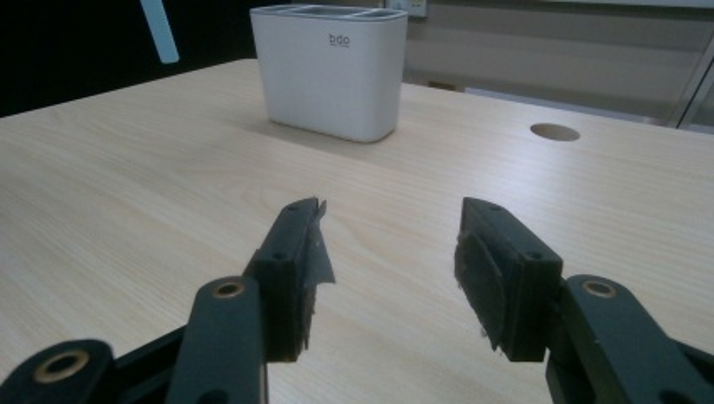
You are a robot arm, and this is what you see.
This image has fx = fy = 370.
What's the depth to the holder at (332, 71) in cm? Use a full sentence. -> In this image, the depth of the holder at (332, 71) is roughly 33.2 cm.
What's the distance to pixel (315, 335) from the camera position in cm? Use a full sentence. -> The z-distance from the camera to pixel (315, 335) is 17.7 cm.
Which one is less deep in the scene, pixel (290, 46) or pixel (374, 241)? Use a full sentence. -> Looking at pixel (290, 46) and pixel (374, 241), what sits nearer the lens is pixel (374, 241).
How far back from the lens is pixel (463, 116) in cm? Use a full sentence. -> Pixel (463, 116) lies at roughly 42.7 cm from the camera.
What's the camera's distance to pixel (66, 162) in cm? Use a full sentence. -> From where the picture was taken, pixel (66, 162) is about 32.7 cm away.
